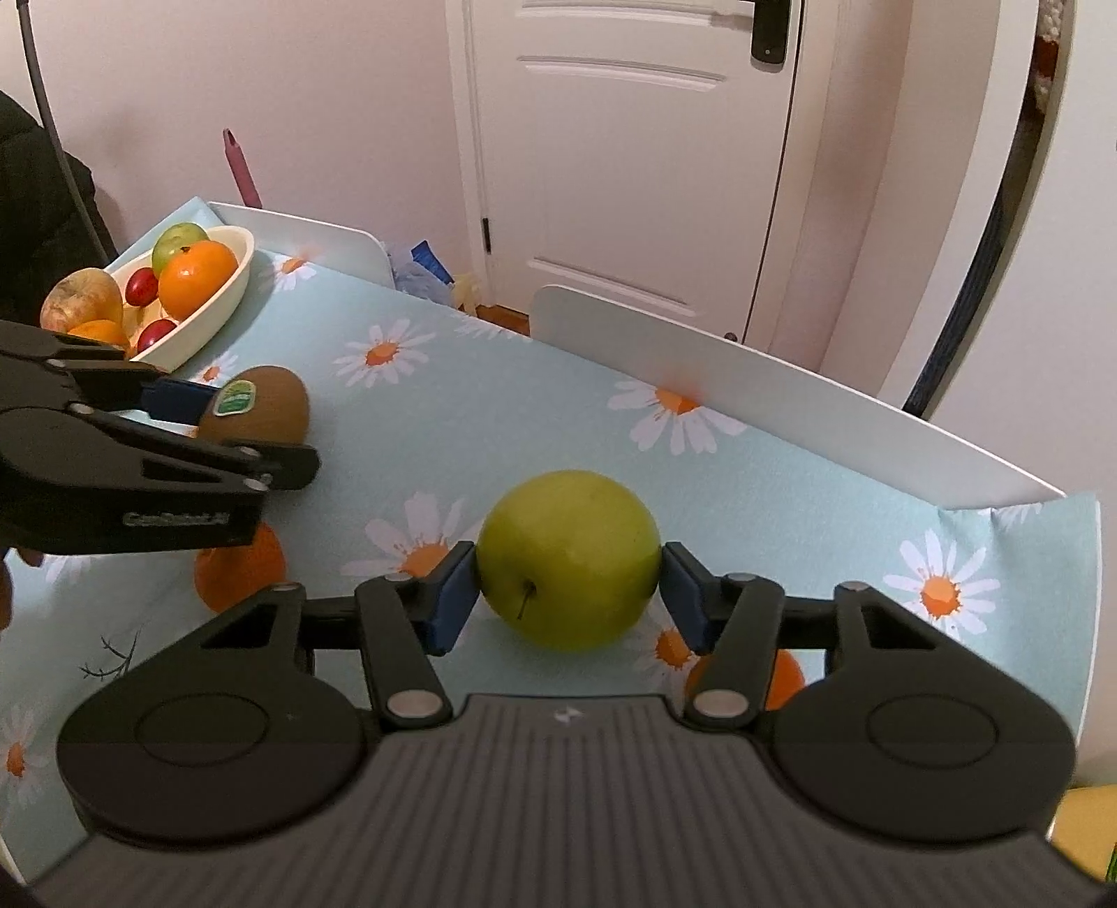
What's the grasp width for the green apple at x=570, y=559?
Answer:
I'd say 4.8 centimetres.
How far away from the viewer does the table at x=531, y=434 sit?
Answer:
Its depth is about 22.5 centimetres.
